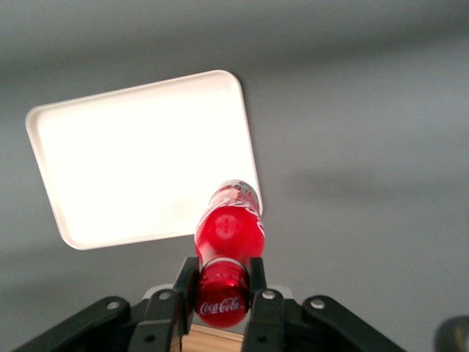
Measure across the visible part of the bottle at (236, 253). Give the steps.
True size ~ 4.2 cm
Opposite edges: (197, 253), (261, 253)
Size in pixels = 261 - 197 = 64 px
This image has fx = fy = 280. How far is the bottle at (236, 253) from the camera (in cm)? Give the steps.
Distance from the camera = focal length * true size / size in pixels = 280 * 4.2 / 64 = 18.4 cm
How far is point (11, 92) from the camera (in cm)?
47.7
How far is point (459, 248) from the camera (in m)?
0.491
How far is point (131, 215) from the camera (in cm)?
51.2
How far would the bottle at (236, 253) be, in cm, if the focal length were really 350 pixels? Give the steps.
Distance from the camera = focal length * true size / size in pixels = 350 * 4.2 / 64 = 23.0 cm
